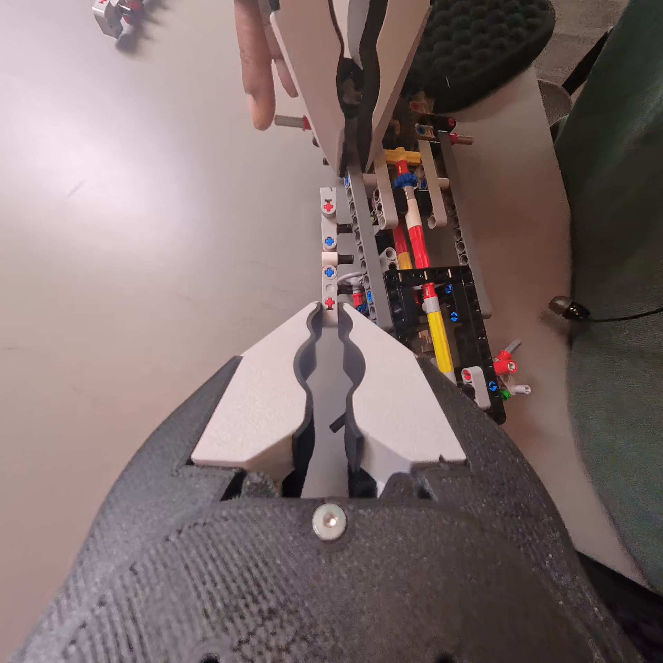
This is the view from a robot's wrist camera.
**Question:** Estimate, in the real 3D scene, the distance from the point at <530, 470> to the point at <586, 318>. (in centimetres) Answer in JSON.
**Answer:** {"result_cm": 19.3}

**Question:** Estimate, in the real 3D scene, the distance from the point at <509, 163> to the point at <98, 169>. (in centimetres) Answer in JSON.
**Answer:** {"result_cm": 31.4}

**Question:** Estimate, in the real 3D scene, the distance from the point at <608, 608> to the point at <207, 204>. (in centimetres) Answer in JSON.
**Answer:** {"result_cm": 35.2}

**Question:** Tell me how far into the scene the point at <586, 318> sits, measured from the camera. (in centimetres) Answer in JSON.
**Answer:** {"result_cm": 19.6}

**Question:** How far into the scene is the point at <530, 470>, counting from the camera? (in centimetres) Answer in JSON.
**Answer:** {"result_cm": 6.3}

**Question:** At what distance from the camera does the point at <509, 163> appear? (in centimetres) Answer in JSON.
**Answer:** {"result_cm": 23.5}

